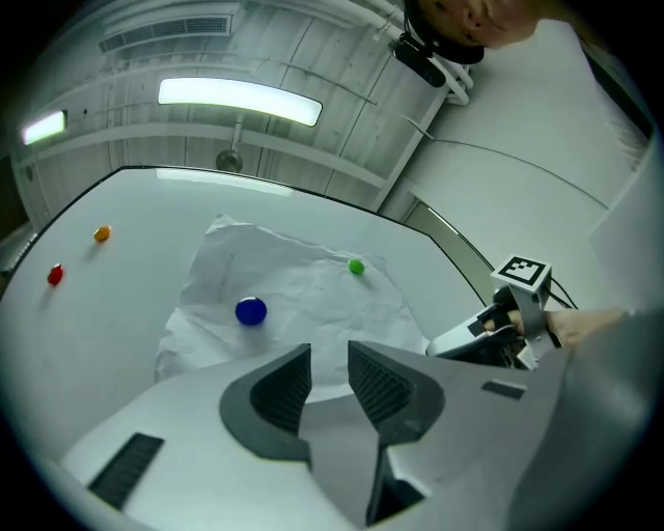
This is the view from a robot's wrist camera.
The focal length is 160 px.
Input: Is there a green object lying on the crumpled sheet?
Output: Yes, a small green object is on the sheet.
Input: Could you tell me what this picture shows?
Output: A wide-angle view from a gripper shows a white table with a crumpled white sheet and a few small colorful objects, while a person with another gripper device is at the right.
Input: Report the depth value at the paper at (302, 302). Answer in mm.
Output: About 175 millimeters.
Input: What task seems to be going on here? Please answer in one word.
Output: Sorting
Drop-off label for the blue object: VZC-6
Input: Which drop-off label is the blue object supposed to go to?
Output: The blue object should go to VZC-6.
